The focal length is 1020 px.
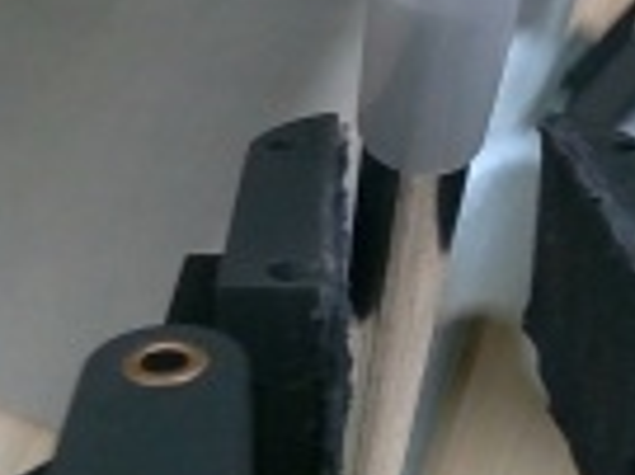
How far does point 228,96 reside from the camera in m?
0.319

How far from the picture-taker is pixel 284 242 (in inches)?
3.18

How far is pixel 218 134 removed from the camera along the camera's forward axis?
30.9cm

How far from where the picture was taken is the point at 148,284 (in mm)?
277

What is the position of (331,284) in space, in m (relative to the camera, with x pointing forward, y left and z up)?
(0.080, -0.001, -0.003)

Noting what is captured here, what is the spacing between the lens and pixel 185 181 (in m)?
0.299

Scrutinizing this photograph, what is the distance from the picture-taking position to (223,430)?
0.064m

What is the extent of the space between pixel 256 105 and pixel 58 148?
6.1 cm

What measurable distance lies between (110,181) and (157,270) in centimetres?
3.5

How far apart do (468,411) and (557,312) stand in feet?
0.546

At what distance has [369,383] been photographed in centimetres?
11.6

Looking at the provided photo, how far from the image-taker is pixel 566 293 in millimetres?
94

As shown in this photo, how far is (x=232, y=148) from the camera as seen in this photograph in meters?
0.306

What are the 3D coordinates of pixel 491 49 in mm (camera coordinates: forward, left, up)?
(79, -14, 15)

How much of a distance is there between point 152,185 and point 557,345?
215 mm

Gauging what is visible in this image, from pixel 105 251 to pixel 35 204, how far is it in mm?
27

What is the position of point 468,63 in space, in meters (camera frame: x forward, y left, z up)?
(0.079, -0.012, 0.014)
